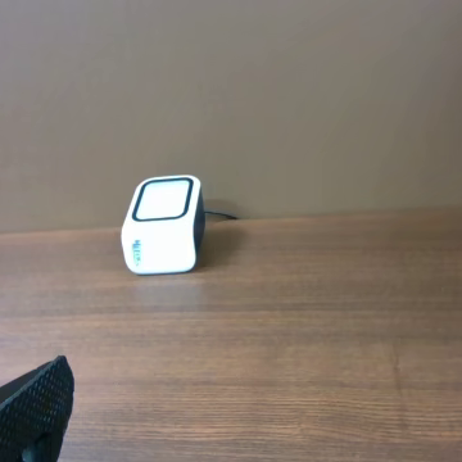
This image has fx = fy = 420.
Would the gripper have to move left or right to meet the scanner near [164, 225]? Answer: left
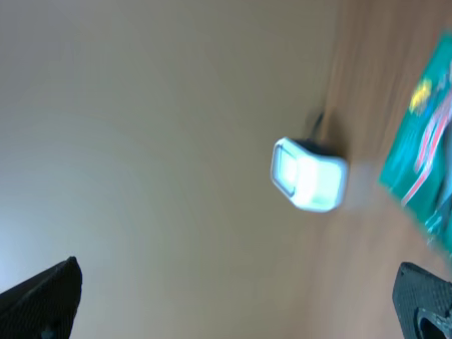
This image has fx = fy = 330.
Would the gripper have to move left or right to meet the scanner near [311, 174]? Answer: right
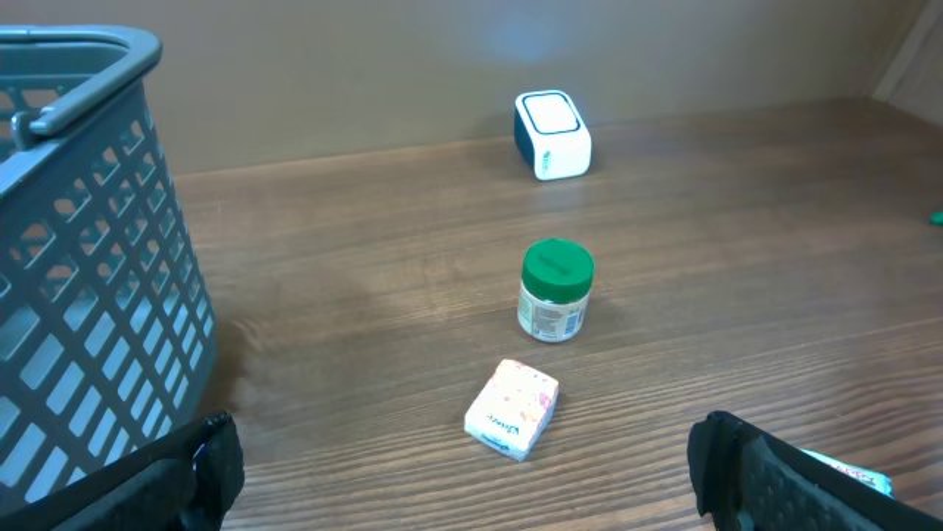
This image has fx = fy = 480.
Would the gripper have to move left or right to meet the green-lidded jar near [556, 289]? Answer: right
